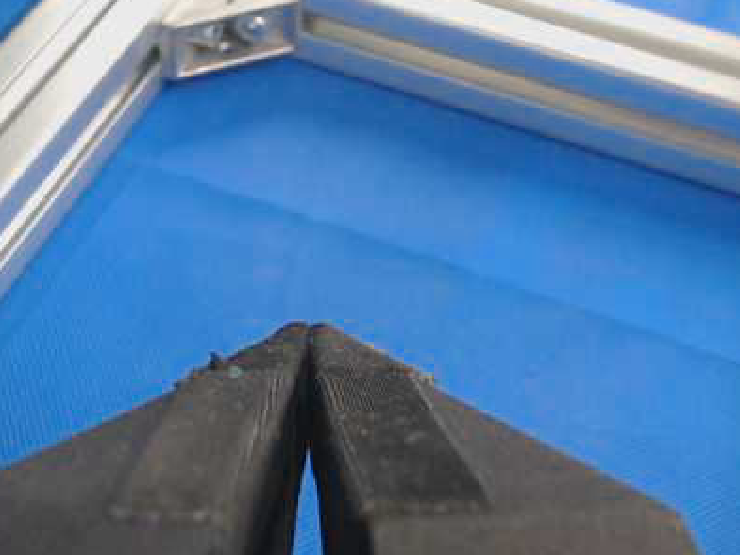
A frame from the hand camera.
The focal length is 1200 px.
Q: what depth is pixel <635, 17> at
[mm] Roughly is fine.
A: Pixel <635, 17> is at a depth of 310 mm.
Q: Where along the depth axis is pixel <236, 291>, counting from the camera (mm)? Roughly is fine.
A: The distance from the camera to pixel <236, 291> comes out to 273 mm.
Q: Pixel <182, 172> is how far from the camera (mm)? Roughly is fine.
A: The range from the camera to pixel <182, 172> is 298 mm.
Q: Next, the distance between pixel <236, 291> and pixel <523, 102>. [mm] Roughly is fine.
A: Between pixel <236, 291> and pixel <523, 102>, the distance is 93 mm.
